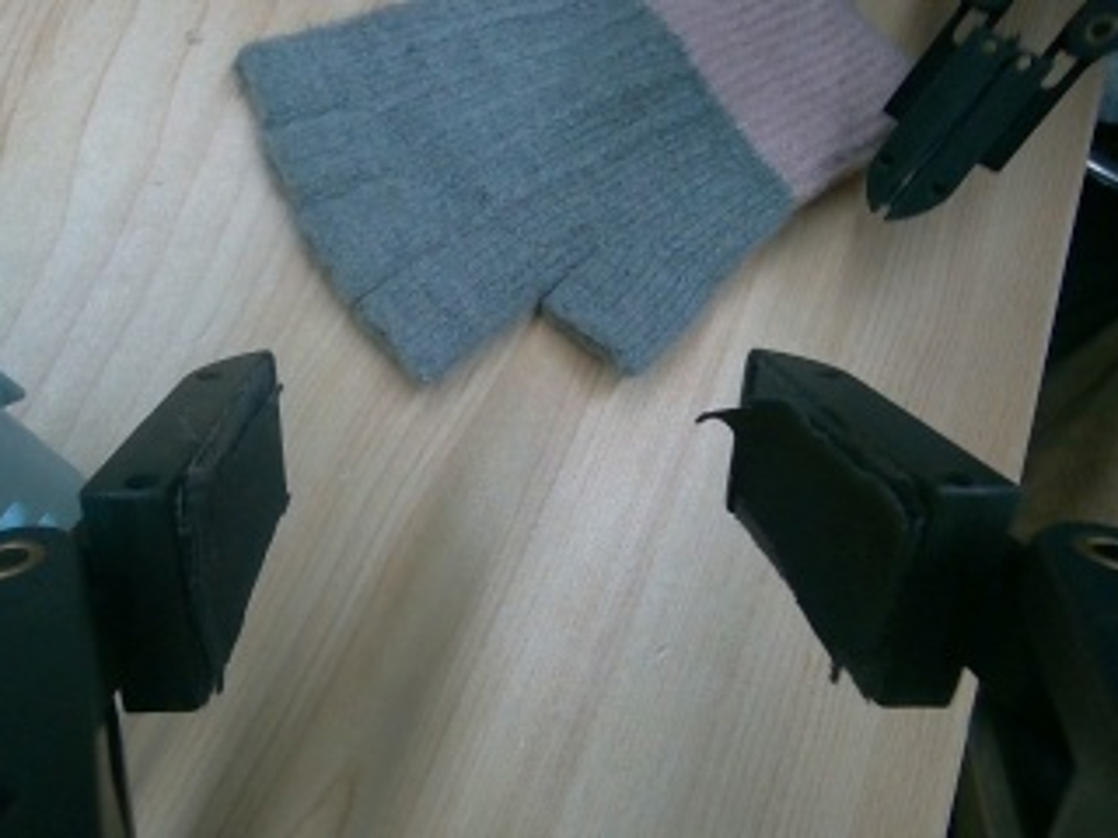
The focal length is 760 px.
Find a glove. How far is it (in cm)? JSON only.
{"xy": [539, 158], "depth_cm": 18.2}
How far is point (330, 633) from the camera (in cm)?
15.2
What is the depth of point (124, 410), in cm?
15.8
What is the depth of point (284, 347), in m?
0.167
